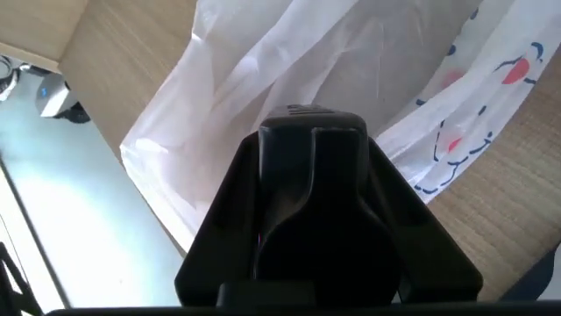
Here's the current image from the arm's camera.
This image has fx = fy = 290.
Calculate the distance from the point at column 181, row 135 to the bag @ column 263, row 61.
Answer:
90 millimetres
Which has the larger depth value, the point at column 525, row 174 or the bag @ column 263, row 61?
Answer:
the bag @ column 263, row 61
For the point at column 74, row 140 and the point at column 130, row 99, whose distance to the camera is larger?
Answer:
the point at column 74, row 140
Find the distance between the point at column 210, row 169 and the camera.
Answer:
250 millimetres
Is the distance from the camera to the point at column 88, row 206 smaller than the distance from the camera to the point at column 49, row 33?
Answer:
no
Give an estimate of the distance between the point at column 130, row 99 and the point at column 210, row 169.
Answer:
177 millimetres
